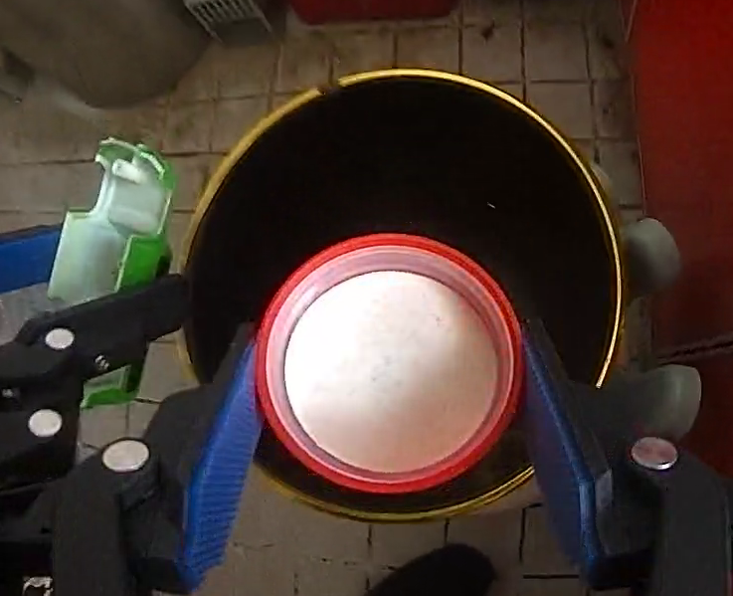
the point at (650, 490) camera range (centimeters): 7.3
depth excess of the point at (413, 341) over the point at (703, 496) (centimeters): 5.3
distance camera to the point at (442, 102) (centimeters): 33.5
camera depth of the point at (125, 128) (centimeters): 96.7
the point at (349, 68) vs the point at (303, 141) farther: point at (349, 68)
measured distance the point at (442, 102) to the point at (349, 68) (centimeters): 60.0
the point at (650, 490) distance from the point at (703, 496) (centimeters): 0.7
